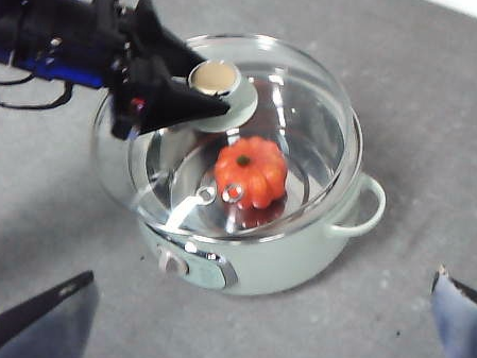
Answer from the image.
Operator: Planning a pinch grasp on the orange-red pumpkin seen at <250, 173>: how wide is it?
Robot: ~81 mm
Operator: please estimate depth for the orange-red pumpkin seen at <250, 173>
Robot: ~494 mm
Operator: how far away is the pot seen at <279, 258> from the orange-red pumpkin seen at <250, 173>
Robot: ~98 mm
